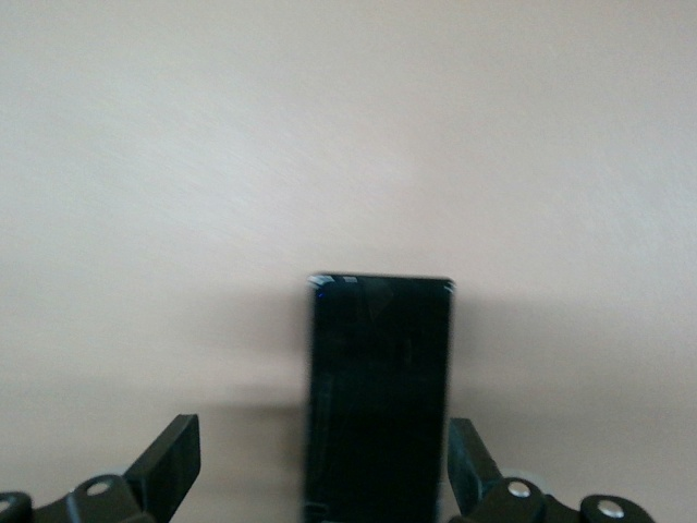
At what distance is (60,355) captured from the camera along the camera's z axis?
20.2cm

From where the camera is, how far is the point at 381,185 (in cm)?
20.7

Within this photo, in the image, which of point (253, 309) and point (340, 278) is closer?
point (340, 278)

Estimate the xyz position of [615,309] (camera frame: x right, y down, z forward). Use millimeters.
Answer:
(138, 23, 219)

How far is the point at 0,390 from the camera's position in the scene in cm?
20.1

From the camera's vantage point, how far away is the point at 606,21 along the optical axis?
208 millimetres

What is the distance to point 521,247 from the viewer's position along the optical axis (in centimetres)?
21.3

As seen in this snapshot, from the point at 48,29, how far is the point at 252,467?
0.750 feet

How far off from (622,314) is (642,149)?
0.280 feet

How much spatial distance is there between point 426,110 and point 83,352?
204 millimetres

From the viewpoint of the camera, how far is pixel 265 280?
0.206m

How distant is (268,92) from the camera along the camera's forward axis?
200mm

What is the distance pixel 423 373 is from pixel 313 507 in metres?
0.072

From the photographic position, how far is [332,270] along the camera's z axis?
0.681ft

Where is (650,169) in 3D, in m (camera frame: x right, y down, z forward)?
(0.154, -0.050, 0.215)

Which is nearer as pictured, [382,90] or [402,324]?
[402,324]
